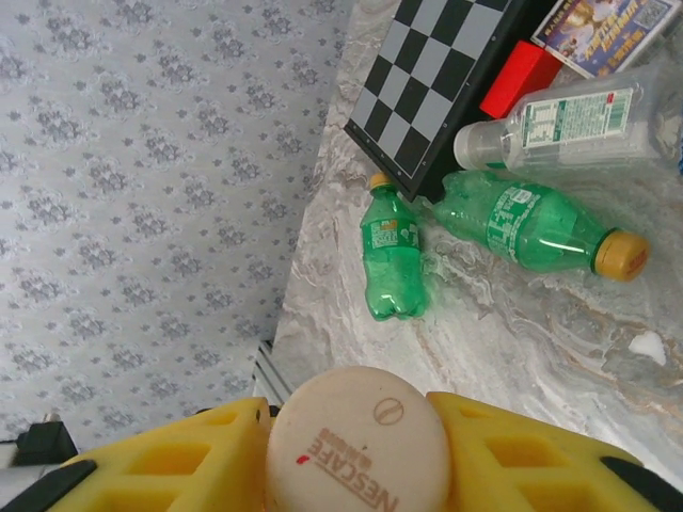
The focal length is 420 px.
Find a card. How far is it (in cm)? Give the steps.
Position in the image: (608, 27)
Endpoints: (531, 38), (655, 38)
Apparent size = 655 - 531 = 124 px
Actual size ≈ 9.3 cm
Depth = focal length · actual size / apparent size = 420 · 9.3 / 124 = 31.5 cm
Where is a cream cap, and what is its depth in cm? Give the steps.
Position in the image: (358, 444)
Endpoints: (269, 438), (445, 438)
Apparent size = 445 - 269 = 176 px
Actual size ≈ 3.1 cm
Depth = focal length · actual size / apparent size = 420 · 3.1 / 176 = 7.4 cm
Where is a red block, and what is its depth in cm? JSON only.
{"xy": [517, 80], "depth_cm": 33.8}
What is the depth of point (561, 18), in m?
0.322
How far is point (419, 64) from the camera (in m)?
0.425
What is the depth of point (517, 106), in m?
0.304
